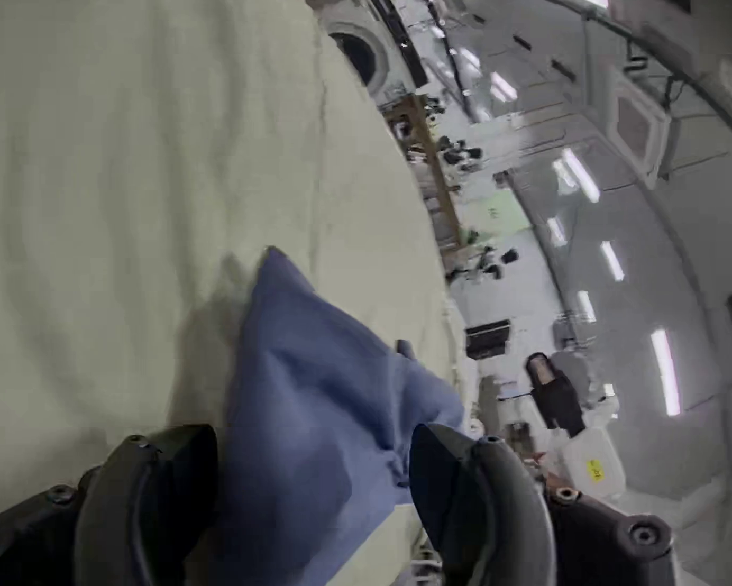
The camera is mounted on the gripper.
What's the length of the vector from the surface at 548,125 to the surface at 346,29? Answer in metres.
roughly 7.130 metres
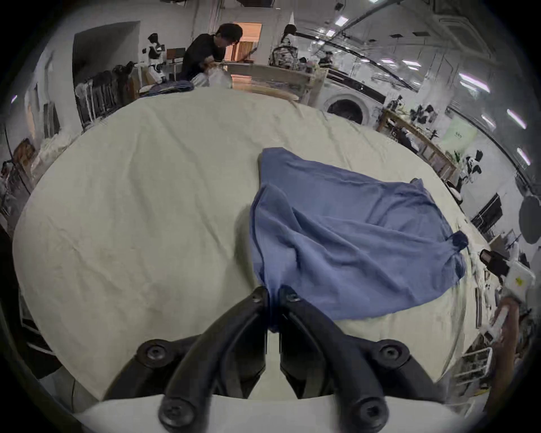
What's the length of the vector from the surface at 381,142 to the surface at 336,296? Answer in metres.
roughly 0.830 metres
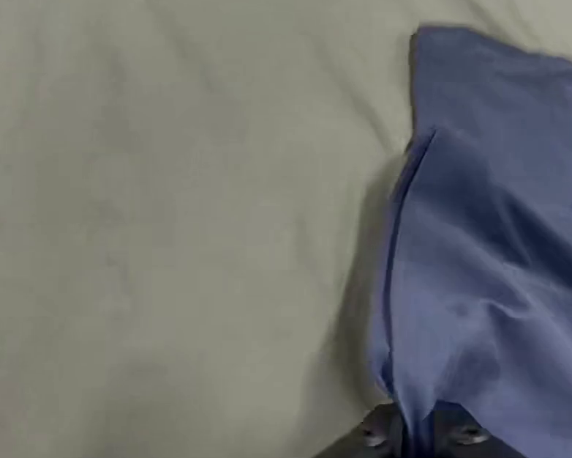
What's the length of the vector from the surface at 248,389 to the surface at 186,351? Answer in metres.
roughly 0.031 metres
